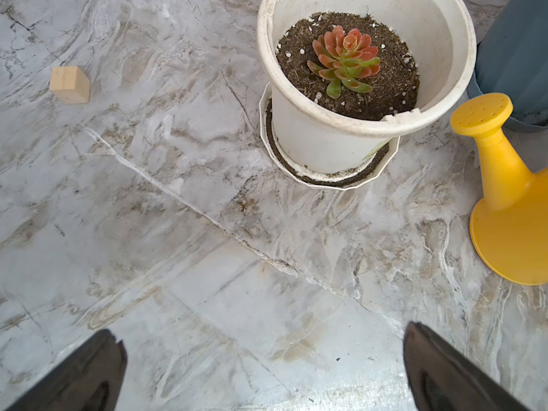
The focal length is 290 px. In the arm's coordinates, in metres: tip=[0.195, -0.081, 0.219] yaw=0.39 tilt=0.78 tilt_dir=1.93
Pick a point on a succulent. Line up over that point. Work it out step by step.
Succulent: pixel (344, 52)
Spot straight below the gripper: (257, 299)
Offset right in the picture ≈ 0.073 m
Offset up in the picture ≈ 0.190 m
Picture right, in the arm's axes = (cos(yaw), sin(yaw)) = (cos(0.39), sin(0.39)) = (0.925, 0.380)
Picture up, in the arm's axes = (-sin(yaw), cos(yaw)) = (-0.380, 0.925)
Move = offset right * picture right + offset up * picture up = 0.073 * (0.925, 0.380) + 0.190 * (-0.380, 0.925) = (-0.005, 0.203) m
Target = tip + move = (0.195, -0.081) + (-0.005, 0.203) = (0.190, 0.122) m
Distance to move = sqrt((-0.005)^2 + 0.203^2) = 0.203 m
Lined up before the move (within 0.02 m)? 0.203 >= 0.02, so no
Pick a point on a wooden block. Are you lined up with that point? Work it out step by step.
Wooden block: pixel (68, 79)
Spot straight below the gripper: (257, 299)
Offset right in the picture ≈ -0.218 m
Offset up in the picture ≈ 0.224 m
Picture right, in the arm's axes = (cos(yaw), sin(yaw)) = (cos(0.39), sin(0.39)) = (0.925, 0.380)
Picture up, in the arm's axes = (-sin(yaw), cos(yaw)) = (-0.380, 0.925)
Move = offset right * picture right + offset up * picture up = -0.218 * (0.925, 0.380) + 0.224 * (-0.380, 0.925) = (-0.287, 0.124) m
Target = tip + move = (0.195, -0.081) + (-0.287, 0.124) = (-0.092, 0.043) m
Distance to move = sqrt((-0.287)^2 + 0.124^2) = 0.313 m
Lined up (within 0.02 m)? 0.313 >= 0.02, so no
